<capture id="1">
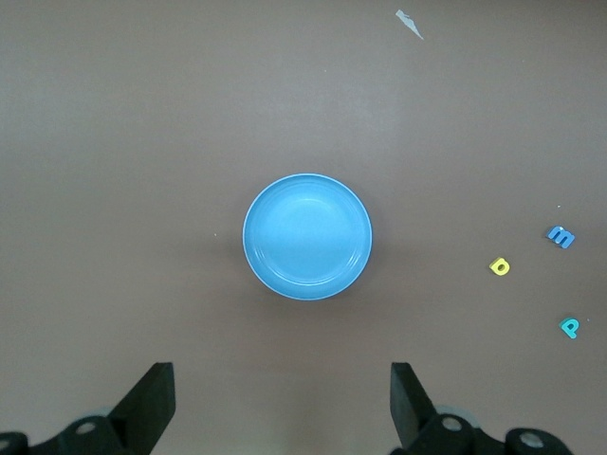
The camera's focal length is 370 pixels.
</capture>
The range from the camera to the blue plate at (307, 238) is 22.8 inches.
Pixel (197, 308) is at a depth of 24.1 inches.
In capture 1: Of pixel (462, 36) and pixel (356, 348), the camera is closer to pixel (462, 36).
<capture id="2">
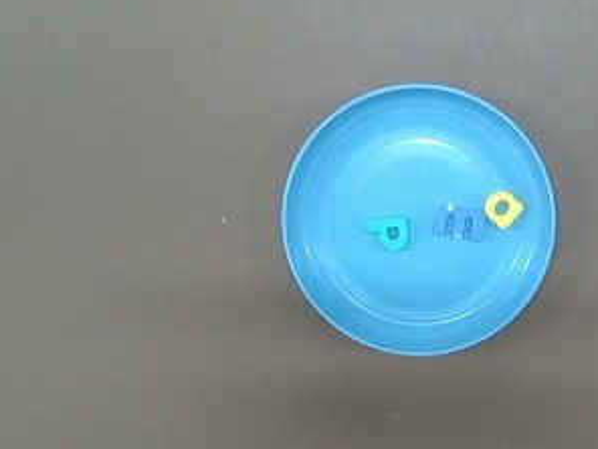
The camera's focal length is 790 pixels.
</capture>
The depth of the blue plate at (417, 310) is 22.9 inches.
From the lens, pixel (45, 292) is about 25.4 inches away.
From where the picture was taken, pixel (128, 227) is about 24.7 inches away.
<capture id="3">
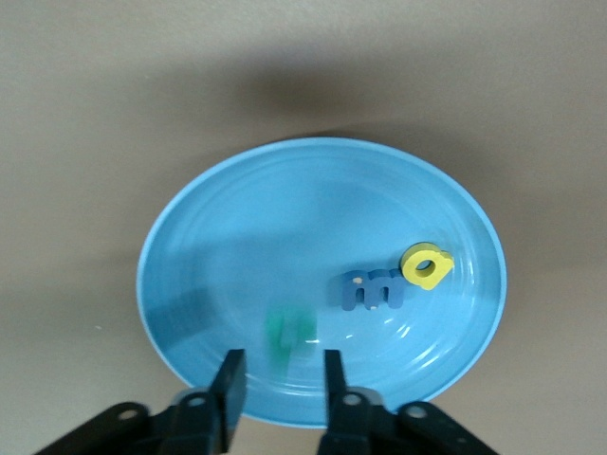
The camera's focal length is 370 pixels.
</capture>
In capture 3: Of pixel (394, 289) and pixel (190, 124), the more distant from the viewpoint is pixel (394, 289).
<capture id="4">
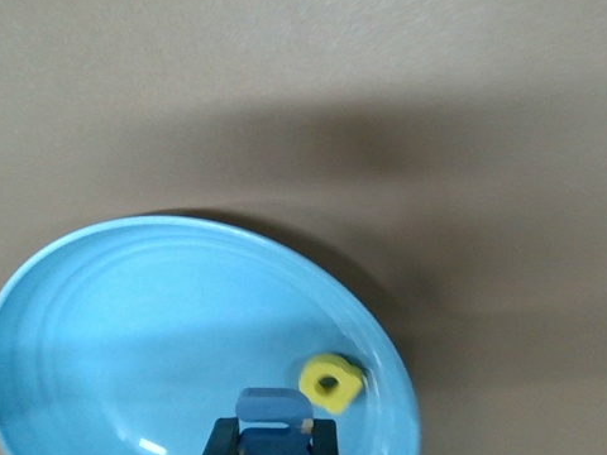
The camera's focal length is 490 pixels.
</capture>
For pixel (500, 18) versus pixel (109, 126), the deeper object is pixel (109, 126).
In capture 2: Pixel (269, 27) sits 23.1 inches from the camera.
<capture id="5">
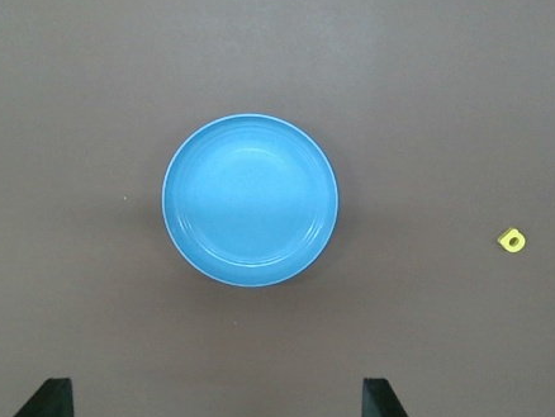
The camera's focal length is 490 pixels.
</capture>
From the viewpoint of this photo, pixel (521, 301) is 23.7 inches away.
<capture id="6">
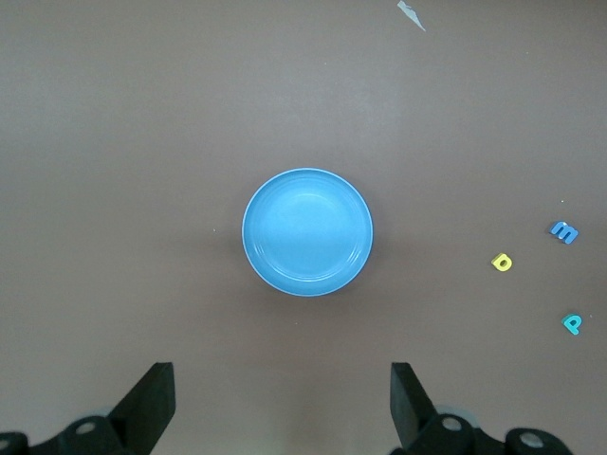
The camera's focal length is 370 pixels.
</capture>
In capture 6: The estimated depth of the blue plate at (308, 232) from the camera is 22.5 inches.
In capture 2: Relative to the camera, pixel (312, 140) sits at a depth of 22.1 inches.
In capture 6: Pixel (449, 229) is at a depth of 22.4 inches.
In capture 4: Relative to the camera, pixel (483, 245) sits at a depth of 7.7 inches.
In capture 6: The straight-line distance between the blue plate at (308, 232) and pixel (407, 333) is 9.2 inches.
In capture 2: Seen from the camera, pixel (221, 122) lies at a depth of 23.7 inches.
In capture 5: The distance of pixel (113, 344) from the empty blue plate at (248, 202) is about 9.9 inches.
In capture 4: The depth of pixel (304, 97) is 7.4 inches.
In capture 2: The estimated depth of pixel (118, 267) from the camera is 24.9 inches.
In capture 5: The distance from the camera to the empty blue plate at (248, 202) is 22.3 inches.
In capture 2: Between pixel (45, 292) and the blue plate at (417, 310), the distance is 11.5 inches.
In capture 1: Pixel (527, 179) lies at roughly 22.0 inches from the camera.
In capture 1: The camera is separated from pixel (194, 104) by 22.1 inches.
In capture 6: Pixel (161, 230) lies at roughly 23.2 inches from the camera.
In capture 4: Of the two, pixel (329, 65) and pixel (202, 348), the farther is pixel (202, 348).
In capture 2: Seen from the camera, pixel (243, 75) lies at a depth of 23.4 inches.
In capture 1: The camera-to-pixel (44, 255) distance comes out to 24.0 inches.
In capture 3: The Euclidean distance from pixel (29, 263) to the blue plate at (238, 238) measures 5.1 inches.
